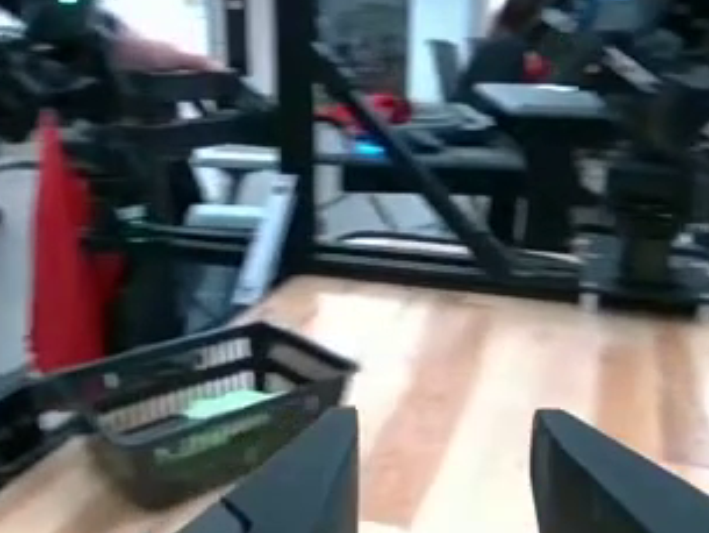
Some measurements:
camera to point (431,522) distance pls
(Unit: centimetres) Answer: From the lens, point (431,522) is about 39.0 cm away.
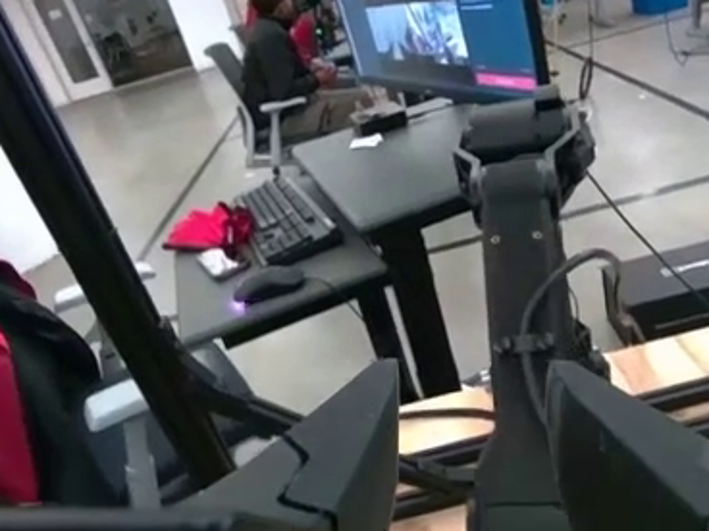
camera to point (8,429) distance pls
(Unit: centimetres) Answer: From the lens, point (8,429) is about 109.8 cm away.
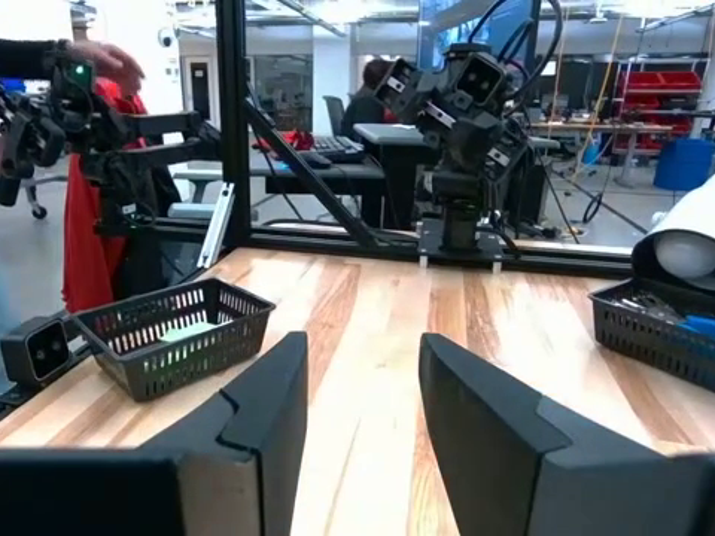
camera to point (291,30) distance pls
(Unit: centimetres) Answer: From the lens, point (291,30) is about 493.5 cm away.
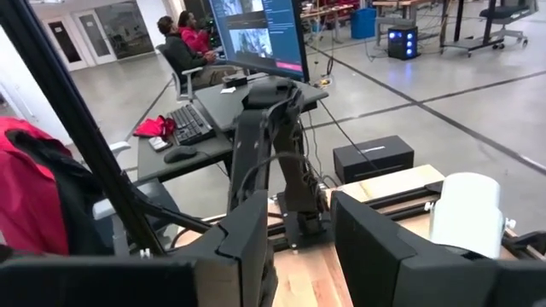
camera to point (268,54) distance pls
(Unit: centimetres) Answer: From the lens, point (268,54) is about 100.3 cm away.
